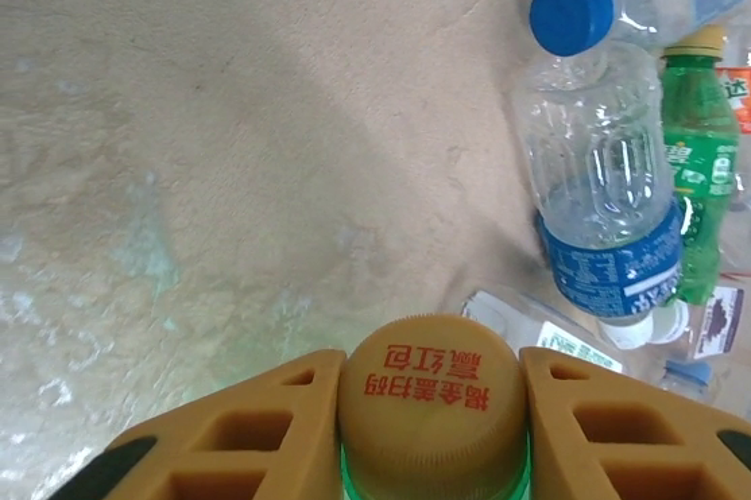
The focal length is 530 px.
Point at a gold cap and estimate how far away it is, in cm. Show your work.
Pixel: (433, 394)
Edges: (339, 412), (525, 412)
Span in the image = 525 - 339 = 186 px
True span ≈ 2.7 cm
Distance = focal length * true span / span in the image = 530 * 2.7 / 186 = 7.7 cm
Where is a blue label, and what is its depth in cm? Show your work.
Pixel: (622, 280)
Edges: (553, 275), (681, 254)
Span in the image = sqrt((681 - 553)^2 + (275 - 254)^2) = 130 px
True span ≈ 6.0 cm
Distance = focal length * true span / span in the image = 530 * 6.0 / 130 = 24.5 cm
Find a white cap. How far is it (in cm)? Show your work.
Pixel: (634, 334)
Edges: (606, 336), (651, 330)
Span in the image = sqrt((651 - 606)^2 + (336 - 330)^2) = 45 px
True span ≈ 2.4 cm
Distance = focal length * true span / span in the image = 530 * 2.4 / 45 = 28.3 cm
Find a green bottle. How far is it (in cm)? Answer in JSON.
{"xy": [699, 121], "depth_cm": 28.5}
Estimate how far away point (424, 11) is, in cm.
20.0
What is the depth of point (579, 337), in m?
0.240
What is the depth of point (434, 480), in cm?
6.9
